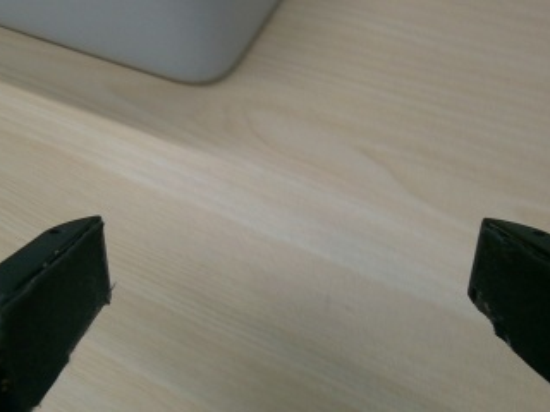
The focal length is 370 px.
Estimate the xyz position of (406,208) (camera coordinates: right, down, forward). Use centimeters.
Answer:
(6.7, 0.1, 19.5)

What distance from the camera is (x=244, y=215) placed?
0.192 metres

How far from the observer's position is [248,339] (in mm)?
165

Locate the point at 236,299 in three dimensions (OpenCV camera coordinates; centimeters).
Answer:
(-1.8, 4.4, 17.2)

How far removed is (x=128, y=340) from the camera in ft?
0.534

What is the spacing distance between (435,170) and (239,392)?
0.150 m

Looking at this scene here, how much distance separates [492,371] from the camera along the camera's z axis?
0.529 feet

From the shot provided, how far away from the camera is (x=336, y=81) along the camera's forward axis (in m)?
0.238

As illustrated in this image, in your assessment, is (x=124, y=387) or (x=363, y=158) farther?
(x=363, y=158)

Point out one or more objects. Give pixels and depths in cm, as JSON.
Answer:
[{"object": "grey tray", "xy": [150, 33], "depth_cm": 19.9}]

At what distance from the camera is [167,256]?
0.594 feet

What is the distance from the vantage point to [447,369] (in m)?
0.161

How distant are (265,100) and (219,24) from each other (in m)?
0.051

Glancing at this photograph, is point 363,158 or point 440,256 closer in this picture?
point 440,256

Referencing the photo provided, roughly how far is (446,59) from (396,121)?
6.7 cm

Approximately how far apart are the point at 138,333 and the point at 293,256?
80mm

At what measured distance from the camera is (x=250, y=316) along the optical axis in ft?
0.554

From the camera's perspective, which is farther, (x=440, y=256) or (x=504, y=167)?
(x=504, y=167)
